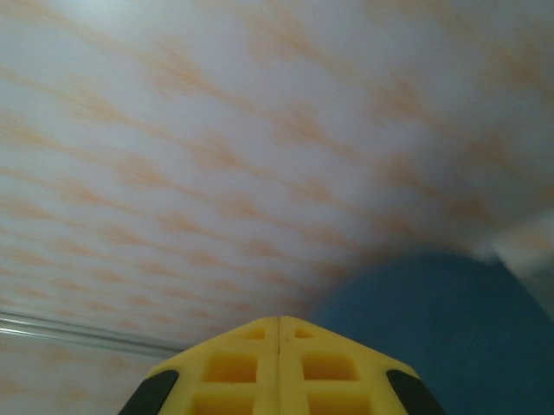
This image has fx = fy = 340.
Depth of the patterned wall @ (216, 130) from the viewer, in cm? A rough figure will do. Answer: 33 centimeters
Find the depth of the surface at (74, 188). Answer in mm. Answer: 404 millimeters
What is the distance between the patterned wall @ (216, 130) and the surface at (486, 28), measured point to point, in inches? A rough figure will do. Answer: 9 inches
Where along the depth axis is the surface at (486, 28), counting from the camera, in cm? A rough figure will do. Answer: 25 centimeters
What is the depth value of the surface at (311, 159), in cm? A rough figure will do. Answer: 36 centimeters
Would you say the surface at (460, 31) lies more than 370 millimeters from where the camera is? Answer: No
